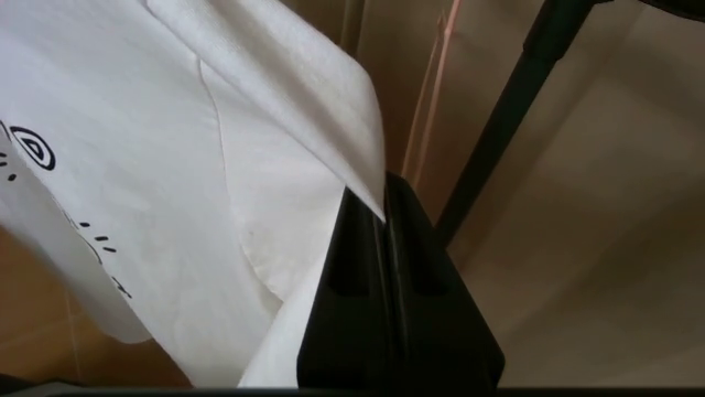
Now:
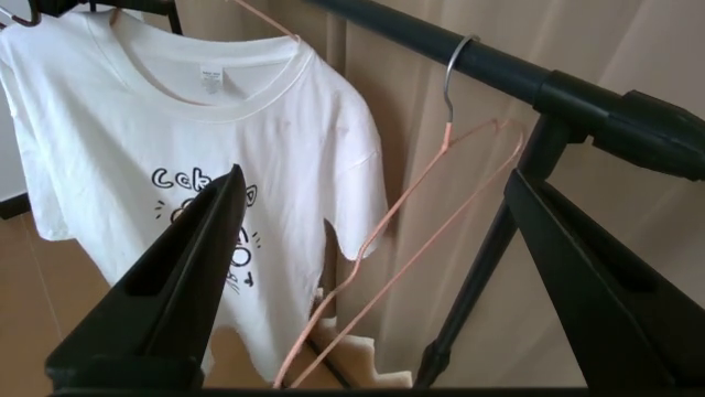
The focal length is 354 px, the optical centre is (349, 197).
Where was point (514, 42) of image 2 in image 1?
out of view
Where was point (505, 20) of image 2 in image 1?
out of view
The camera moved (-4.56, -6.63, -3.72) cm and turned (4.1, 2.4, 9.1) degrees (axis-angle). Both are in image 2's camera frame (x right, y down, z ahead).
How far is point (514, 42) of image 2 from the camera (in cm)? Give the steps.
In image 1: out of view, so can't triangulate
Depth ≈ 39.7 cm
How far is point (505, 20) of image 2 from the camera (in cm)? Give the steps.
In image 1: out of view, so can't triangulate
Depth ≈ 38.8 cm
